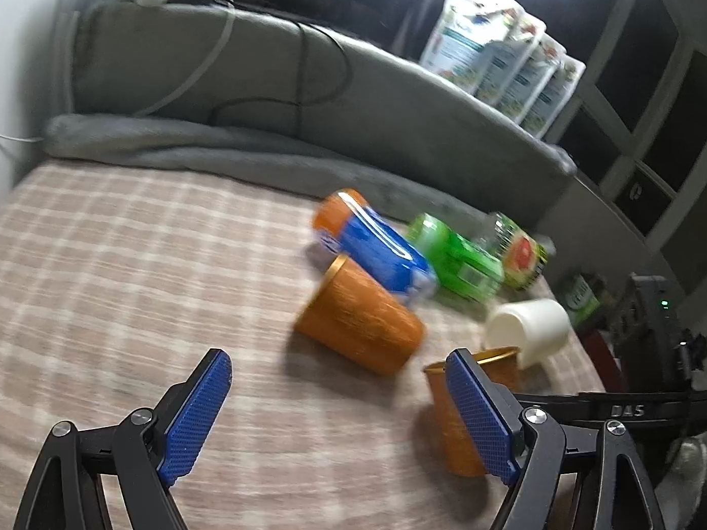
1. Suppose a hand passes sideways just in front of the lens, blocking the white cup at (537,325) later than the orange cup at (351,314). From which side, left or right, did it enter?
Left
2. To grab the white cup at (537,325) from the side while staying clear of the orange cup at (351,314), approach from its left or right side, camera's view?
Right
